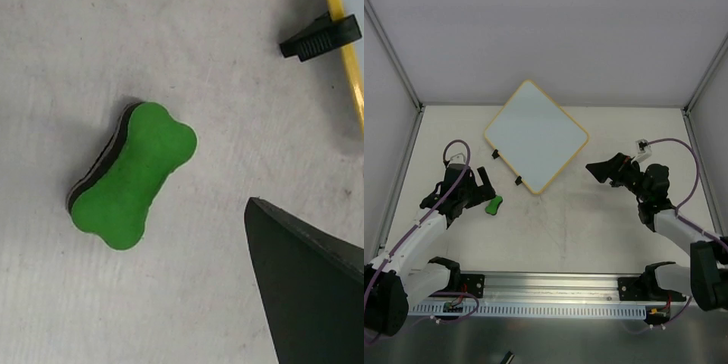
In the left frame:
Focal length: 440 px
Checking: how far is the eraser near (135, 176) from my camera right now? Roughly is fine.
21 centimetres from the camera.
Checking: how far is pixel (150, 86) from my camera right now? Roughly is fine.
22 centimetres from the camera.
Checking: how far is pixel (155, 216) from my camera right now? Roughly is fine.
24 centimetres from the camera.
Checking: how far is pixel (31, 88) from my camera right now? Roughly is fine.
20 centimetres from the camera.
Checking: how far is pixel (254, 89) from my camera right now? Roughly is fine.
25 centimetres from the camera.
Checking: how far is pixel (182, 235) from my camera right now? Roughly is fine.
25 centimetres from the camera.
